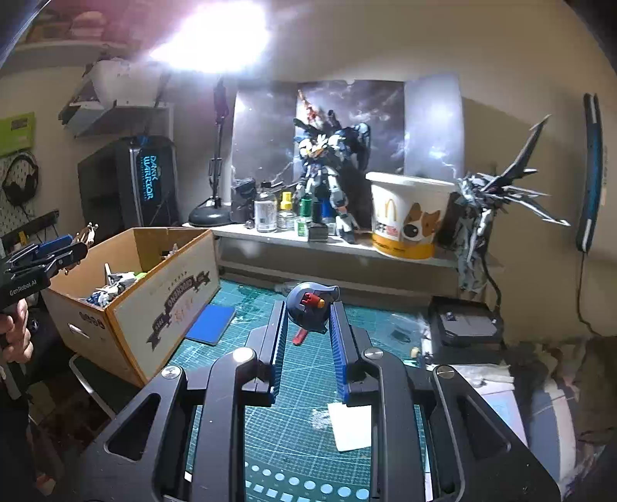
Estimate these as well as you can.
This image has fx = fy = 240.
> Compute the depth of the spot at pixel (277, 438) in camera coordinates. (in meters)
about 0.225 m
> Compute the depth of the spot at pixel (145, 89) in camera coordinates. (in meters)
about 0.505 m
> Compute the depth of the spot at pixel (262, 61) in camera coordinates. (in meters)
about 0.523 m
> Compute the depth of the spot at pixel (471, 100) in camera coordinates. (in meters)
about 0.403 m
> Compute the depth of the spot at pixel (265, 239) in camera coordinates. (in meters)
about 0.511 m
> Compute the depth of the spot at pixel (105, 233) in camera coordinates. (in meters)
about 0.619 m
